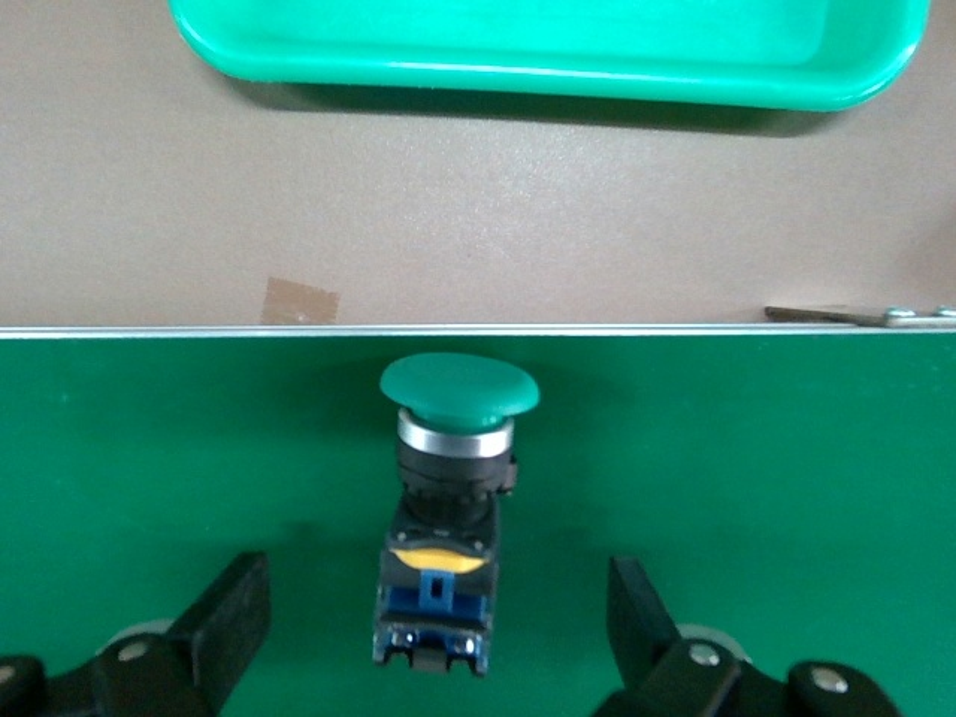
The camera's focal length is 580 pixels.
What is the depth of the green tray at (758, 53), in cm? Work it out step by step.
True size ≈ 23.9 cm
Edges: (199, 55), (911, 55)
Size in pixels = 911 - 199 = 712 px
Distance = focal length × true size / size in pixels = 580 × 23.9 / 712 = 19.5 cm
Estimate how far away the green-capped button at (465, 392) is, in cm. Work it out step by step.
True size ≈ 3.9 cm
Edges: (383, 392), (538, 392)
Size in pixels = 538 - 383 = 155 px
Distance = focal length × true size / size in pixels = 580 × 3.9 / 155 = 14.6 cm
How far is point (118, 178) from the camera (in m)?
0.225
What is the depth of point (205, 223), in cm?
22.7
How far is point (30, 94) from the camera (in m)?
0.221
